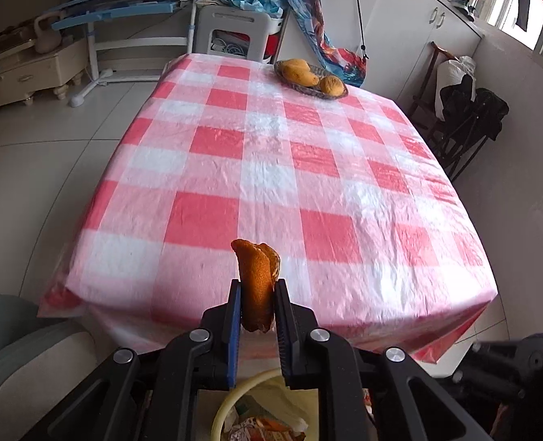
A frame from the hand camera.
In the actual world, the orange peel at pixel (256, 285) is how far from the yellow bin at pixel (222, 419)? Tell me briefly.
Looks like 255 mm.

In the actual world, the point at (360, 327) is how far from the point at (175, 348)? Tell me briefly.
Looks like 166 mm.

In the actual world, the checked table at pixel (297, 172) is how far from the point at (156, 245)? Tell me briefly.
Looks like 164 mm.

